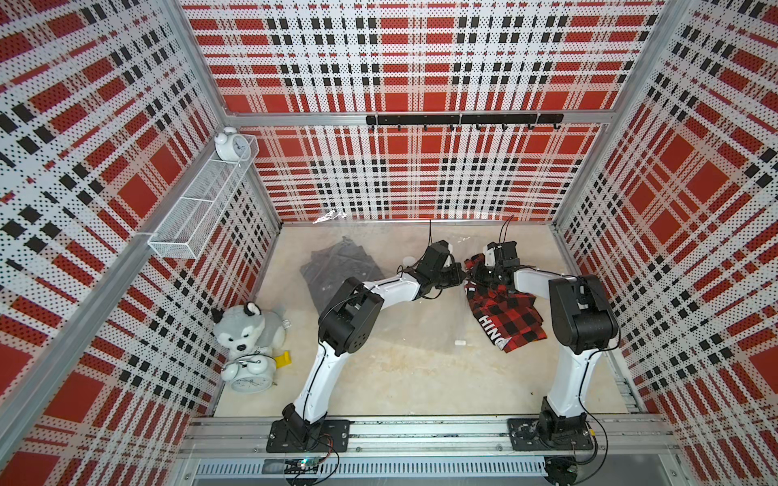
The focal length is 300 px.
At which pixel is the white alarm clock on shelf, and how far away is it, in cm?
(230, 146), 81.0 cm
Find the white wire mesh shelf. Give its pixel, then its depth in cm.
(184, 233), 69.4 cm
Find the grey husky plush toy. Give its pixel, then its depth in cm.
(245, 329), 73.9 cm
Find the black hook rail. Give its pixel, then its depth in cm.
(503, 120), 89.3 cm
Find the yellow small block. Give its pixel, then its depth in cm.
(284, 360), 85.0 cm
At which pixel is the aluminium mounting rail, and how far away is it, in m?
(640, 435), 0.760 m
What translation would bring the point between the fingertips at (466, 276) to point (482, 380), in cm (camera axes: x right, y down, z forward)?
2.0, 28.5, -13.7
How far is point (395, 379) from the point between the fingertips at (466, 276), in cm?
38.7
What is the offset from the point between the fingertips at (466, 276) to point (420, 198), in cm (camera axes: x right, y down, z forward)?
-13.9, -29.9, 23.7
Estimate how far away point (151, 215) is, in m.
0.660
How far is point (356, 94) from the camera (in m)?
0.879
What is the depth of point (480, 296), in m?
0.983
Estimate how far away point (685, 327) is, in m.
0.712
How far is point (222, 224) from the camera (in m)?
0.926
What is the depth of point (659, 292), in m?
0.787
